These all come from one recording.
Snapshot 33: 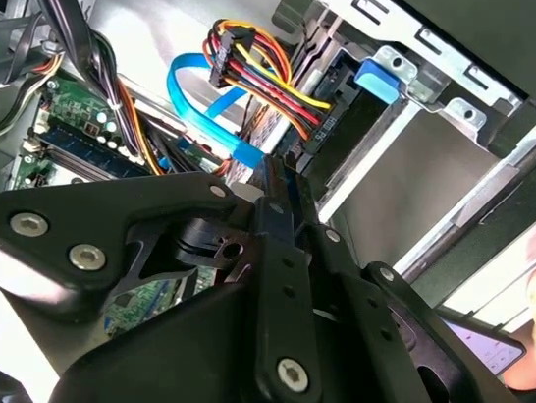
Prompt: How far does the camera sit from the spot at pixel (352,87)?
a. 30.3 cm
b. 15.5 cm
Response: b. 15.5 cm

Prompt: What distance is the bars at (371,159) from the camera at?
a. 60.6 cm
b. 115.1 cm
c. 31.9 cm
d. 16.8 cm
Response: d. 16.8 cm

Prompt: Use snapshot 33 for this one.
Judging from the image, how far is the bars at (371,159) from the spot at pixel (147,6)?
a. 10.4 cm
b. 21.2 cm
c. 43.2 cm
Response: b. 21.2 cm

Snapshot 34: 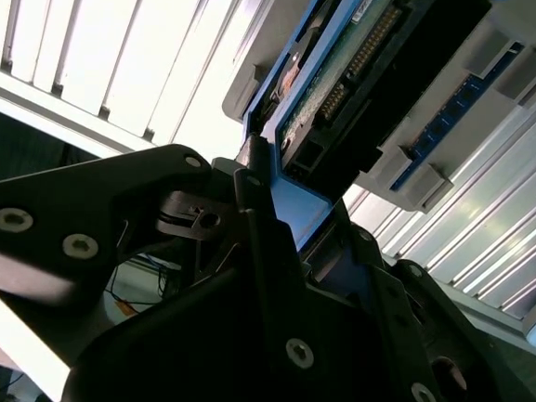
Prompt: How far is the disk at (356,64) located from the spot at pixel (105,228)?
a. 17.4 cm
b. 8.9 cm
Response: b. 8.9 cm

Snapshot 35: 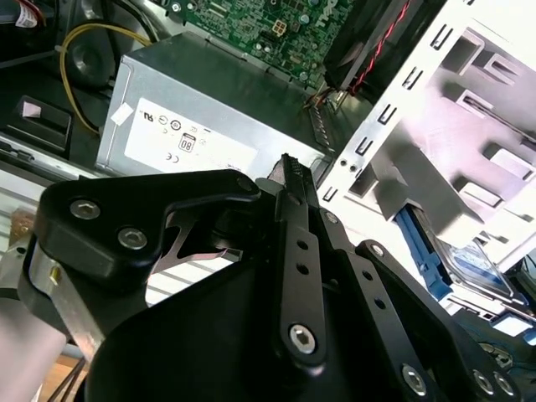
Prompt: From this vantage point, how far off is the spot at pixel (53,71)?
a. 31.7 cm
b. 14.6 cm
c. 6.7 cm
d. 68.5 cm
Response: a. 31.7 cm

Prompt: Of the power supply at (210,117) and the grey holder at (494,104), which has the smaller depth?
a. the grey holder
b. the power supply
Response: b. the power supply

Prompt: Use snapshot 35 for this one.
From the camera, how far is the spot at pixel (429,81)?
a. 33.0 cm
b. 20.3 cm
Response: a. 33.0 cm

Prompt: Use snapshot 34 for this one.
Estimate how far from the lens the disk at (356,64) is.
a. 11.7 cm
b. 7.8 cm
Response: a. 11.7 cm

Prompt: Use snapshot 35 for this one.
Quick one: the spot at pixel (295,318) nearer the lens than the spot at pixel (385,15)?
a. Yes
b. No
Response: a. Yes

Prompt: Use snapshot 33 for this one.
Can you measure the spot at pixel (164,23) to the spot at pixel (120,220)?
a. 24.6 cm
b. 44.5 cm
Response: a. 24.6 cm

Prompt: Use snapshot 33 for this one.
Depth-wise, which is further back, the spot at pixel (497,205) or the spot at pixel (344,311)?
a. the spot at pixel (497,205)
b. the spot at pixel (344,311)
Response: a. the spot at pixel (497,205)

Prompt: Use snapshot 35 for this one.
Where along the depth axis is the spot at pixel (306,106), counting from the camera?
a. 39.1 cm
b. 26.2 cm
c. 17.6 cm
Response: b. 26.2 cm

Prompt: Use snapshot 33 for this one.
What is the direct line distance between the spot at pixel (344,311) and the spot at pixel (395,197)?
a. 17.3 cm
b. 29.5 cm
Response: a. 17.3 cm

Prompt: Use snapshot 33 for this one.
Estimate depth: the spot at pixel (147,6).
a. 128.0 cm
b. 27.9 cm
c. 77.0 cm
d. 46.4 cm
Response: b. 27.9 cm

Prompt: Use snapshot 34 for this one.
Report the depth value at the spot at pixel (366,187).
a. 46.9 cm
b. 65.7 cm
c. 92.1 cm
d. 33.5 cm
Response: d. 33.5 cm

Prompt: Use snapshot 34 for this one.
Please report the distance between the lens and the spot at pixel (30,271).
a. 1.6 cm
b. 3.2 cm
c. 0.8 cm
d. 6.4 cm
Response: d. 6.4 cm

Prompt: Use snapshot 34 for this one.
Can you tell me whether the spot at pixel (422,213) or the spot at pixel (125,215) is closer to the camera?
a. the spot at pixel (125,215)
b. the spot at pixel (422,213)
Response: a. the spot at pixel (125,215)

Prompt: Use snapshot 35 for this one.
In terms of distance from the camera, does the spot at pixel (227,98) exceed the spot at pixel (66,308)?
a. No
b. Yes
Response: b. Yes

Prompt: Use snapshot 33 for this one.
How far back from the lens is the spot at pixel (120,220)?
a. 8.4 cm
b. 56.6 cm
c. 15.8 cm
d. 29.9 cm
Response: a. 8.4 cm

